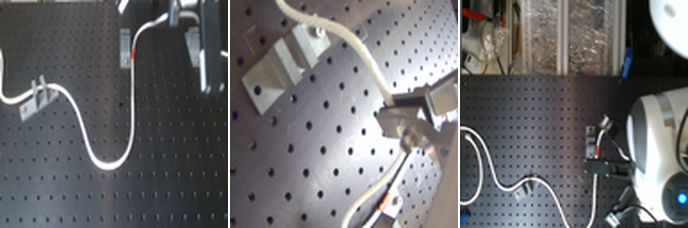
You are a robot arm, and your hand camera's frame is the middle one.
Estimate the distance that separates point x=237, y=207 and the diagonal two-pronged grey clip at x=282, y=59. Report lengths in centimetres. Answer in JSON. -> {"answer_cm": 10.2}
Is point x=293, y=54 more in the foreground than the diagonal two-pronged grey clip at x=282, y=59? Answer in JSON. -> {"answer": false}
Along the viewing direction, how far away is point x=352, y=105 (centimetres)? Answer in JSON. -> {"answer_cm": 21.0}
Would you say point x=237, y=207 is behind point x=357, y=161, depth-wise, from the camera's view? Answer in JSON. -> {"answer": false}
